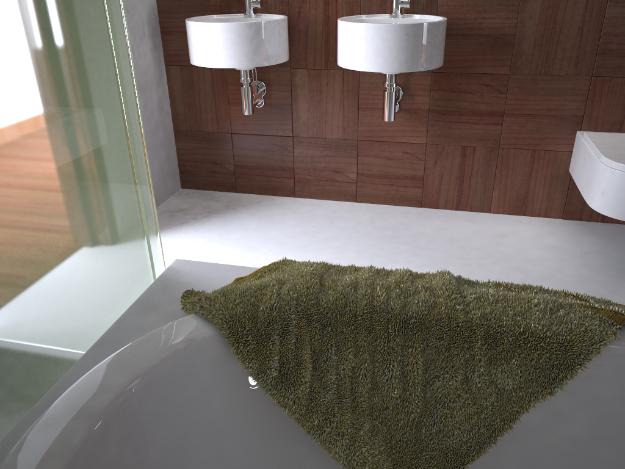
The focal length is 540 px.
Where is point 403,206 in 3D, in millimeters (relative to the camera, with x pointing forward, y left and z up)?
(2624, -442, 135)

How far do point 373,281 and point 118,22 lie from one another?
669 mm

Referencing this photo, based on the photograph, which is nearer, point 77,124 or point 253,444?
point 77,124

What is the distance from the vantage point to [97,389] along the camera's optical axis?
2.69 ft

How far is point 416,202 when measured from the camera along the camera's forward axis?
260 centimetres

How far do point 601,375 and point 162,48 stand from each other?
7.64 ft

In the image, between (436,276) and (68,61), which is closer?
(68,61)

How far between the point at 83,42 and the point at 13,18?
0.50 feet

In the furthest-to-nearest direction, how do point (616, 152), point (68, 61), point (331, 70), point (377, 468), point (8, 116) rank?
point (331, 70)
point (616, 152)
point (377, 468)
point (68, 61)
point (8, 116)

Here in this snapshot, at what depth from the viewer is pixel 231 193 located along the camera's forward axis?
2815 millimetres

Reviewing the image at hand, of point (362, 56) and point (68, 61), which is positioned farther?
point (362, 56)

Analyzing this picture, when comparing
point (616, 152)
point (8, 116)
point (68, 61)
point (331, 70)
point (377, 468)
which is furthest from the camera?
point (331, 70)

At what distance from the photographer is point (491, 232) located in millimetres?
2361

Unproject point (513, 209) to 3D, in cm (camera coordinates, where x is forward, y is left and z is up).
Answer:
(250, -93, 11)

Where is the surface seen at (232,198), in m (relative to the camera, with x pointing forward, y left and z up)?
(2.75, 0.40, 0.18)

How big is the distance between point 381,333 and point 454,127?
1670 mm

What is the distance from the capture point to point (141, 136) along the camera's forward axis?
3.58 feet

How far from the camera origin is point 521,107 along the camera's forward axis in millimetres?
2299

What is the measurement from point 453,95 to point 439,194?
0.46m

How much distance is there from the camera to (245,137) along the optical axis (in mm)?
2666

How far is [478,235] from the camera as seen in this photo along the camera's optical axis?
2.34m

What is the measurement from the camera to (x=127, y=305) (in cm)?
110

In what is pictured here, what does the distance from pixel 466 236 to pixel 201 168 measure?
1.37 meters
